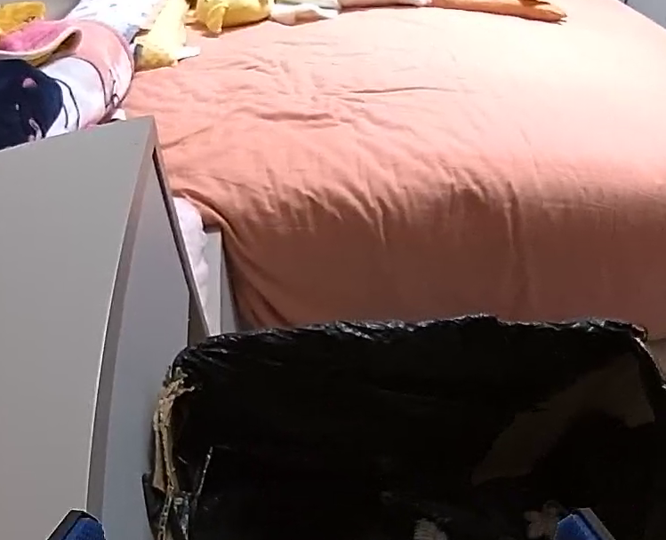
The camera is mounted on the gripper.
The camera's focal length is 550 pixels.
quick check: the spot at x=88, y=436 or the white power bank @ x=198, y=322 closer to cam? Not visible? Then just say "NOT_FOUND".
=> NOT_FOUND
Locate a bed with one point. Not visible? Then just say "NOT_FOUND".
=> x=463, y=150
